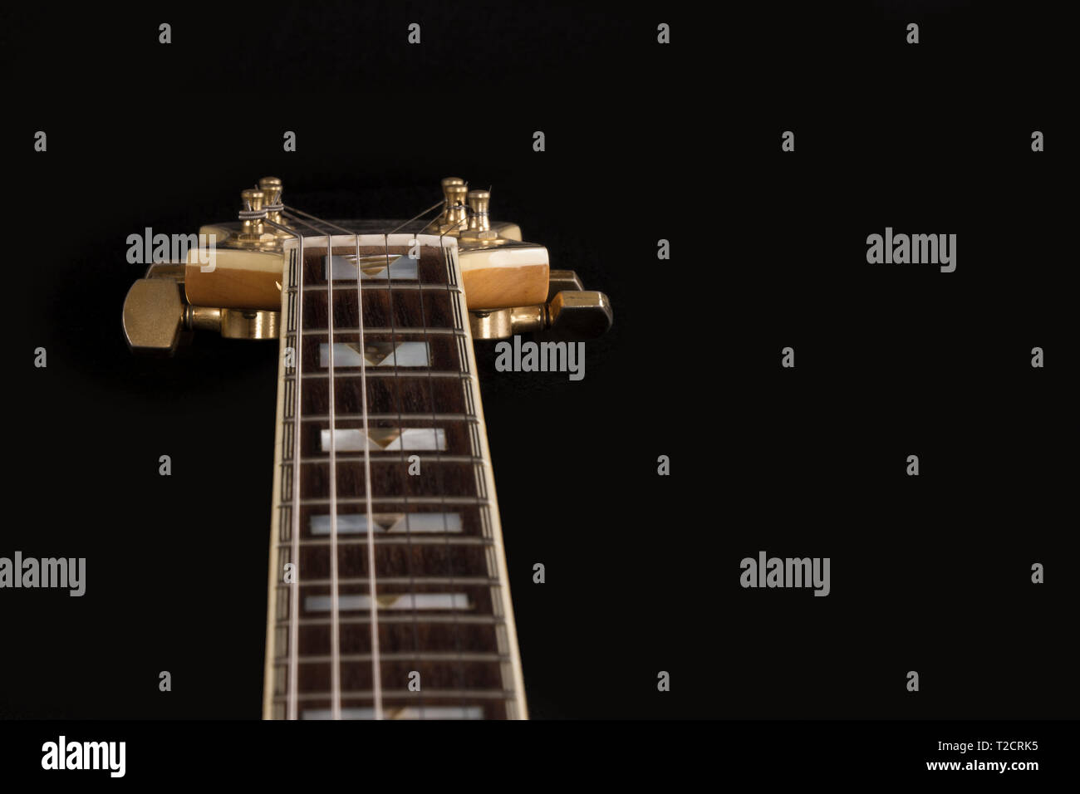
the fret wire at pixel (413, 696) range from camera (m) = 0.436
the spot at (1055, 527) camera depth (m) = 0.697
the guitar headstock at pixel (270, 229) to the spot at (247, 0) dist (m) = 0.097
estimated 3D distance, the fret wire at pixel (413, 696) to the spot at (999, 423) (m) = 0.320
